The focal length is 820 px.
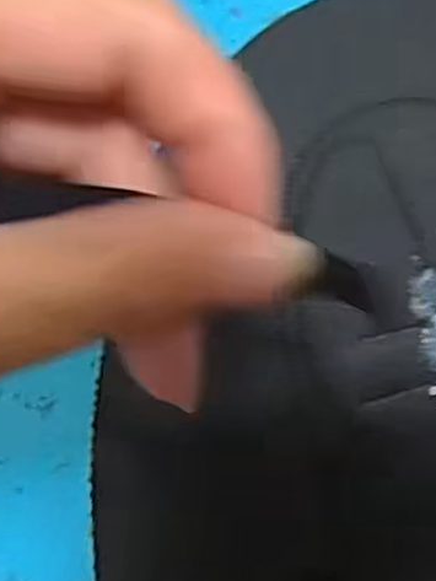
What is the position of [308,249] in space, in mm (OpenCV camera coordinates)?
(14, -6, 125)

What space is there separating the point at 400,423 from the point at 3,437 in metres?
0.151

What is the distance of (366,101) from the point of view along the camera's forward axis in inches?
7.99

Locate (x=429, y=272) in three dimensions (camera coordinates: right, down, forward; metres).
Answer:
(0.051, -0.004, 0.193)

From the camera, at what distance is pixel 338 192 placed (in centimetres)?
20.0

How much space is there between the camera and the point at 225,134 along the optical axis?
12.2 centimetres

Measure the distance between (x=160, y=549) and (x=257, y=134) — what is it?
0.362 feet

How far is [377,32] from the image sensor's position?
206 mm

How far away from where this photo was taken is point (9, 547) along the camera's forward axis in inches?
11.19

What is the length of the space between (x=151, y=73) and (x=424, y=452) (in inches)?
4.48

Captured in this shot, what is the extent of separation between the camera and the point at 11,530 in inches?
11.21

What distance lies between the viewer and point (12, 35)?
4.29 inches

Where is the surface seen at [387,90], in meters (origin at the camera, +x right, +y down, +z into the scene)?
(0.043, -0.051, 0.202)

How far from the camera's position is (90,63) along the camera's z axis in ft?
0.374

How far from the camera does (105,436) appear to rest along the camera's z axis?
19.9cm
